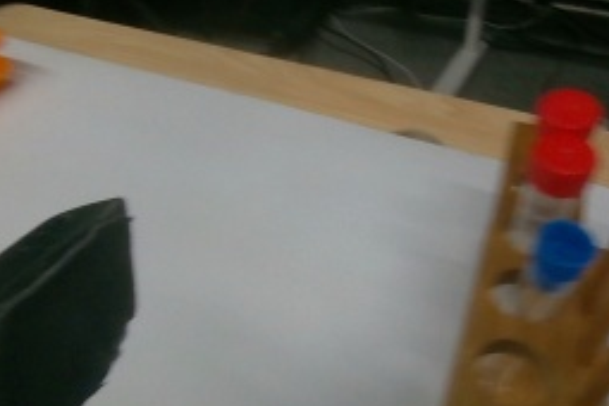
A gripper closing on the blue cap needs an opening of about 2.0 cm.
